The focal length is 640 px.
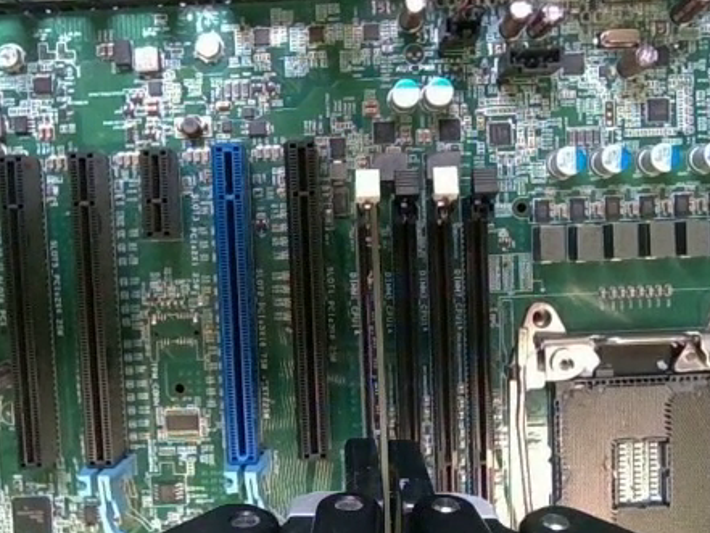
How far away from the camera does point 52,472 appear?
0.187 m

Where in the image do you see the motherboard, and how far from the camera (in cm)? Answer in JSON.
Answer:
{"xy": [182, 353], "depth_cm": 18.7}

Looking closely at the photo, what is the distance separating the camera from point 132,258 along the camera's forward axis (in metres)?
0.186

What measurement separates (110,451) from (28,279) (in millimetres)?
55

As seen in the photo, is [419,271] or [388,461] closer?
[388,461]

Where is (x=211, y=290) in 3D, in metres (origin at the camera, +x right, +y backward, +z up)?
(-0.043, -0.187, -0.007)

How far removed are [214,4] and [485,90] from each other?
0.271 ft

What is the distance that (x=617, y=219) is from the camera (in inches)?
7.38

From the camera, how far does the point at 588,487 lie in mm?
188

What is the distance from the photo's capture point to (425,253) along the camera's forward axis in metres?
0.186

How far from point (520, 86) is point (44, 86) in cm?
13.9

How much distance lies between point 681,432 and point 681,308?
37 millimetres

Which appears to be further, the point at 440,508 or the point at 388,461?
the point at 388,461

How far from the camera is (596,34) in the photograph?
0.186 m

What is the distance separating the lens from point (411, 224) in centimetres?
18.2

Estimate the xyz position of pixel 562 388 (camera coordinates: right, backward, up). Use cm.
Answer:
(6.1, -18.7, -3.6)

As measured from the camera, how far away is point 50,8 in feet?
0.599
